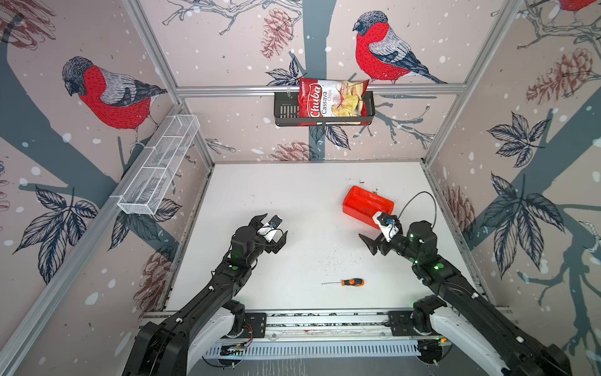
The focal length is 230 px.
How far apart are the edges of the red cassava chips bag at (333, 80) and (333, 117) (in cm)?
13.7
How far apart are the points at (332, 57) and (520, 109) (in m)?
0.65
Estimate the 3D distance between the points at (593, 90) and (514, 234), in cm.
44.5
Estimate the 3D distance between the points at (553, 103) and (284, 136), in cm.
95.7
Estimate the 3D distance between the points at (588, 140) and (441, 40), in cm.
54.1
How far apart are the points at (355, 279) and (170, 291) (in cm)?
67.8
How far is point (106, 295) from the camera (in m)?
0.63
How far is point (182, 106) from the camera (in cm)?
96.8
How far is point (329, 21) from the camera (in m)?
0.80
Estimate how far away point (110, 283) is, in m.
0.65
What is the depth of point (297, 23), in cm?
80.0
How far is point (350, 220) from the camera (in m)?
1.00
